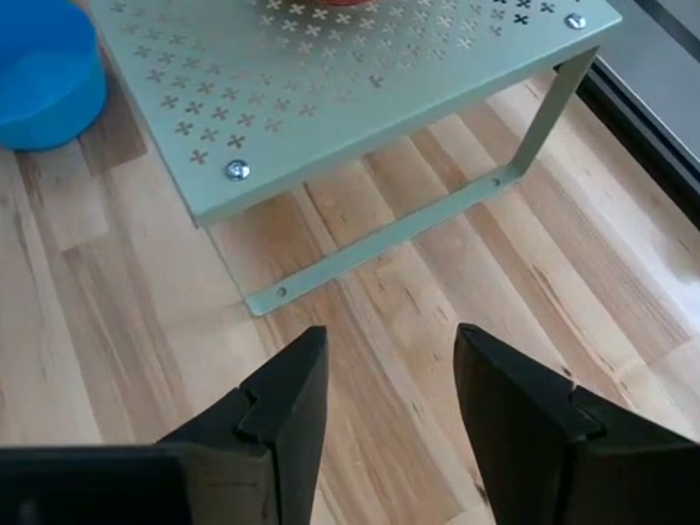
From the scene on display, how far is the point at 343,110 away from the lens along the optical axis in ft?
0.644

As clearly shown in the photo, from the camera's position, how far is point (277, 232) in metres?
0.327

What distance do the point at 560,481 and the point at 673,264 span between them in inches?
12.72

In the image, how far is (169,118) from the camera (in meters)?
0.193

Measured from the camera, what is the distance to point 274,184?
18.6 centimetres

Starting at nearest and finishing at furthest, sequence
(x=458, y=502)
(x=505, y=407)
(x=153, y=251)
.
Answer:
(x=505, y=407) → (x=458, y=502) → (x=153, y=251)

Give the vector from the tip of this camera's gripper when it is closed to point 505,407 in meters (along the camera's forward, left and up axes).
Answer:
(-0.031, -0.014, -0.005)

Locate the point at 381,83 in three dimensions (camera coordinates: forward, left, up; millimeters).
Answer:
(203, -13, 76)

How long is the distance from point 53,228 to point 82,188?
34 mm

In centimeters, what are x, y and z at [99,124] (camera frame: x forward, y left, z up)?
(36.0, 19.0, 10.5)

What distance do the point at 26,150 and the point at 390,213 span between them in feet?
0.882

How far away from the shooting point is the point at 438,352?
0.295 meters

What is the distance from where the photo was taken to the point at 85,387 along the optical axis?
283 mm

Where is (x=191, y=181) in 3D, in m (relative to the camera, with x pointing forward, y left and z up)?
(0.181, 0.060, 0.031)

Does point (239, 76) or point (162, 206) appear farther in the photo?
point (162, 206)

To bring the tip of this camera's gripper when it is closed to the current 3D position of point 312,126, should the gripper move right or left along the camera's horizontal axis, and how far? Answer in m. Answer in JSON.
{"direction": "left", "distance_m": 0.026}

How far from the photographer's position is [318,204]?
0.336 metres

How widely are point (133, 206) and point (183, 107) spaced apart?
0.163 metres

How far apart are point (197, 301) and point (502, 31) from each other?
0.231m

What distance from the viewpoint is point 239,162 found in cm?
18.3

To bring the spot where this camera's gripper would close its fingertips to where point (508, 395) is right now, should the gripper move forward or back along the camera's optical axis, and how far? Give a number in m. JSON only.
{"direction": "back", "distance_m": 0.033}

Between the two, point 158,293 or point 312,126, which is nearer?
point 312,126

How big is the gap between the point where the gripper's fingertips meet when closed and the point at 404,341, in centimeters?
19.3

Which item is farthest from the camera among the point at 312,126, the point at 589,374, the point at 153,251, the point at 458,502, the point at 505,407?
the point at 153,251

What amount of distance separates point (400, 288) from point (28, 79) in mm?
329

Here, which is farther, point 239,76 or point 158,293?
point 158,293

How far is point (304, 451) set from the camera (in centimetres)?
7.6
